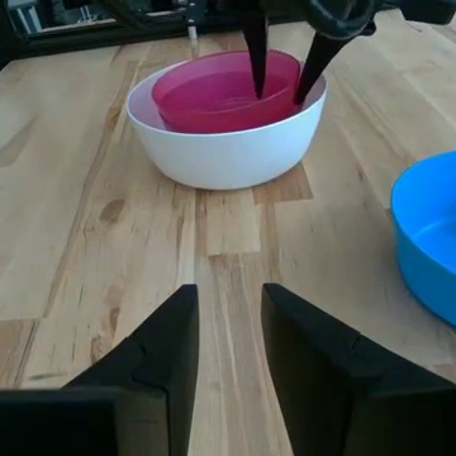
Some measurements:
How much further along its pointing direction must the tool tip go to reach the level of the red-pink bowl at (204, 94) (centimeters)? 31.5 cm
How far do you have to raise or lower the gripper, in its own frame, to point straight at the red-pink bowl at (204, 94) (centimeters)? up: 3.9 cm
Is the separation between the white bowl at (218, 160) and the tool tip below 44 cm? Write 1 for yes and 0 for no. 1
